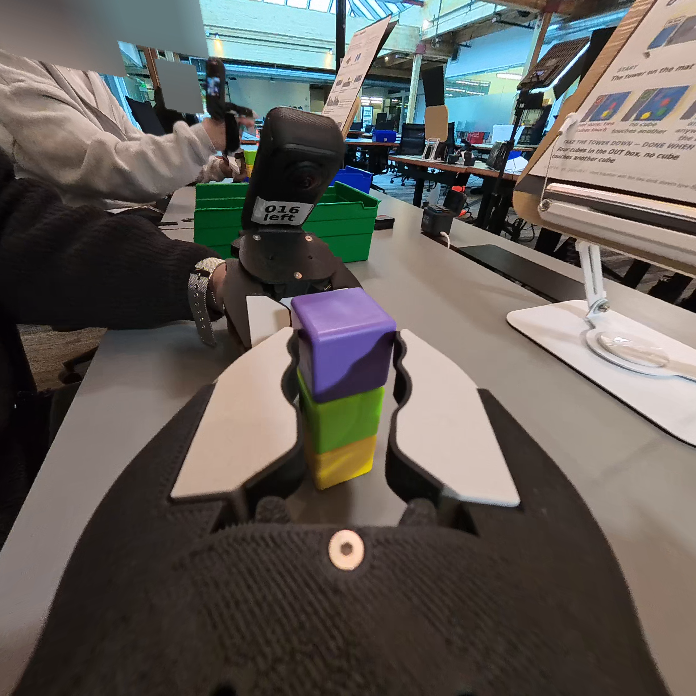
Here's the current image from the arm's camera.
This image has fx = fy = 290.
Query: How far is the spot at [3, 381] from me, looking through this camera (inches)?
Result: 10.2
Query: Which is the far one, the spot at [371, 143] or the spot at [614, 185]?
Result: spot at [371, 143]
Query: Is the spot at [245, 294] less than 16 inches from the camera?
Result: yes
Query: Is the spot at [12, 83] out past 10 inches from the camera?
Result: yes
